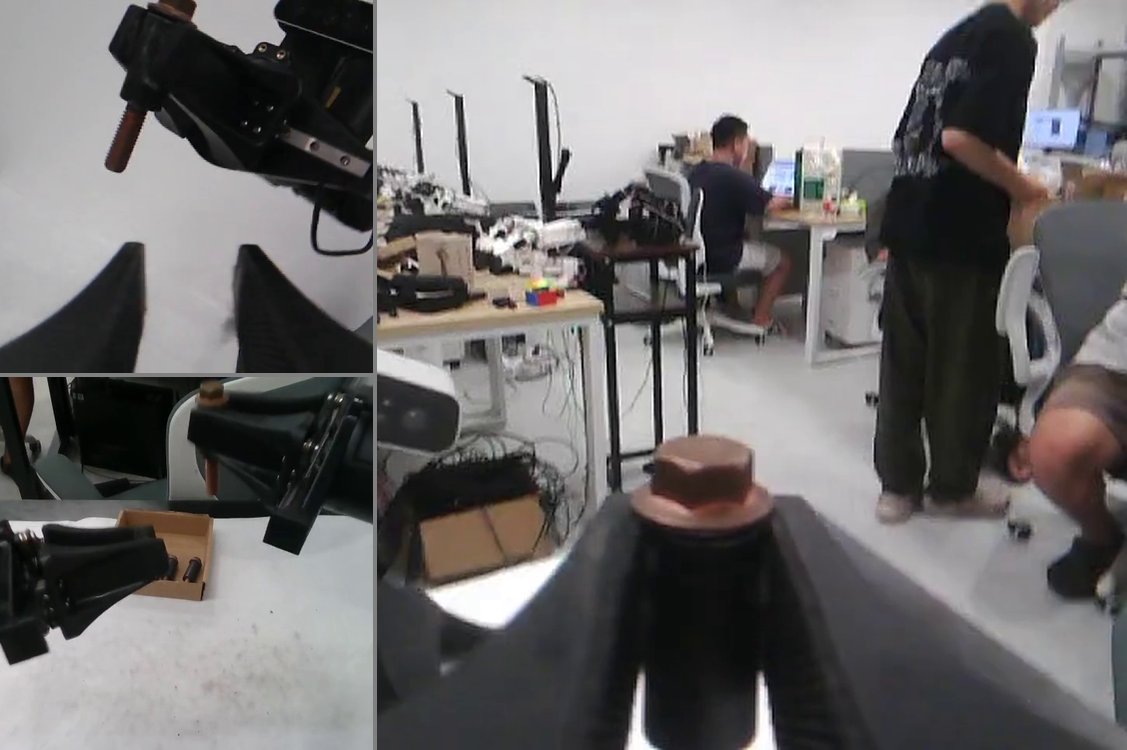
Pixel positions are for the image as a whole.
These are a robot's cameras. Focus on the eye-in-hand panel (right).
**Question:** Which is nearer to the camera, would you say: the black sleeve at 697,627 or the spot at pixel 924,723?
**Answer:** The closer one is the spot at pixel 924,723.

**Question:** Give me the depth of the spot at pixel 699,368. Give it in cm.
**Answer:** About 363.5 cm.

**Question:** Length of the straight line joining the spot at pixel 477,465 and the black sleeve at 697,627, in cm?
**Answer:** That's roughly 213.8 cm.

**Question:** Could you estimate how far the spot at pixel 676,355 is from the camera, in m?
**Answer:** The depth is 3.501 m.

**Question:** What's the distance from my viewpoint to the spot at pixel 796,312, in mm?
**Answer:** It's about 4383 mm away.

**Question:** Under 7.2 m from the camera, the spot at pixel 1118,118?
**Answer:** Yes

